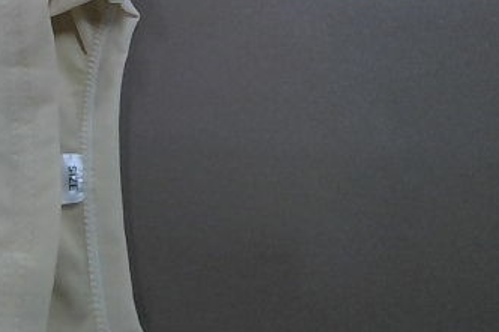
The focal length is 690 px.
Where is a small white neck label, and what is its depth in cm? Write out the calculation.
Position in the image: (74, 172)
Opposite edges: (74, 153), (74, 203)
Apparent size = 203 - 153 = 50 px
Physical size ≈ 2.0 cm
Depth = focal length · physical size / apparent size = 690 · 2.0 / 50 = 27.6 cm
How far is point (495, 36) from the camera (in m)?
0.298
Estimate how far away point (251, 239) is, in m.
0.276
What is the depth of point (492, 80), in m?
0.291
